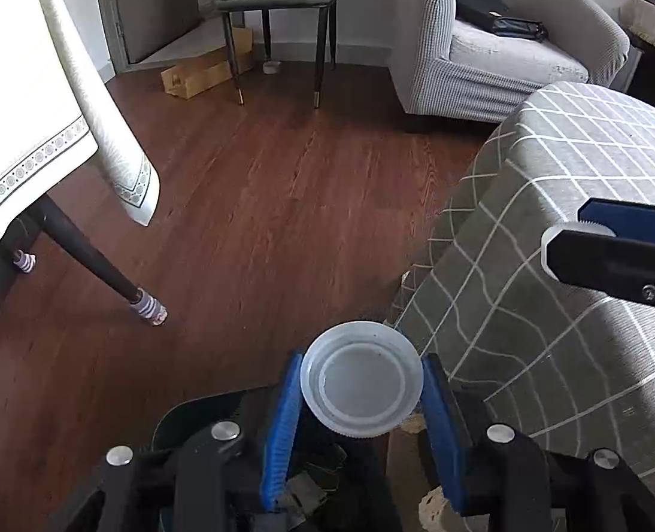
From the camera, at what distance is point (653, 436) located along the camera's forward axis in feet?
0.30

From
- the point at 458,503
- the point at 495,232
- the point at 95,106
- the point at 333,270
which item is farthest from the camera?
the point at 333,270

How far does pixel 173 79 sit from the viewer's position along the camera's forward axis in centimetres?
136.8

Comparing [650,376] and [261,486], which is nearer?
[261,486]

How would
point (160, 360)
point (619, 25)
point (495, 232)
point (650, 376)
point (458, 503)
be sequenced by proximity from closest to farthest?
point (458, 503), point (650, 376), point (495, 232), point (160, 360), point (619, 25)

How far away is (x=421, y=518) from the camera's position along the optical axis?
0.794ft

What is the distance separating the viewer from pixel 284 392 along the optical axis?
99 mm

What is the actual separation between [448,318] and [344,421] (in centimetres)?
14.2

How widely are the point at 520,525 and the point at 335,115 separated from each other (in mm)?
1277

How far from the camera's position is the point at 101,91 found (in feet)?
1.12

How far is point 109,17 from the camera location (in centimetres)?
142.2

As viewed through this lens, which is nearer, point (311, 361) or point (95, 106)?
point (311, 361)

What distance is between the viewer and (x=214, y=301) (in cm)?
74.4

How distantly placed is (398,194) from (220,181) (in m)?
0.49

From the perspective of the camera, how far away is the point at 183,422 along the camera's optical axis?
1.132ft

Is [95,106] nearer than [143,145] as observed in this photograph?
Yes

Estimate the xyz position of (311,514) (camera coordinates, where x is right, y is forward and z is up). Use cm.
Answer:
(-3.4, 47.3, -38.2)

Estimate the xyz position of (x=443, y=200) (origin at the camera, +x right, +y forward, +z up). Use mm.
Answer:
(300, 915, 171)

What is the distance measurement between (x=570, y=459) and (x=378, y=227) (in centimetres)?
80.9

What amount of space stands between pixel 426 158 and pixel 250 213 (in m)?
0.54

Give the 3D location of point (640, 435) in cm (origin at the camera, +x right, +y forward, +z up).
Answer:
(12.4, 9.6, -7.0)

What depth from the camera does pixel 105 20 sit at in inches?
56.33

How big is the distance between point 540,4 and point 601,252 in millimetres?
1416
